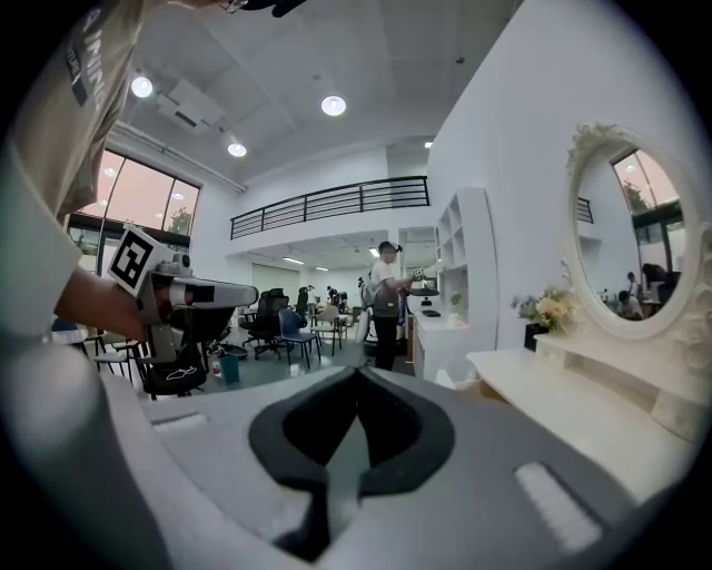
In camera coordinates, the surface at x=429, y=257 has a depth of 5.1 metres.
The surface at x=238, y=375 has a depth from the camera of 1.7 metres.
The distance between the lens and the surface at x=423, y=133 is 3.3 metres.
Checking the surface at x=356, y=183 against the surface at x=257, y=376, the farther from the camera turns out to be the surface at x=356, y=183.
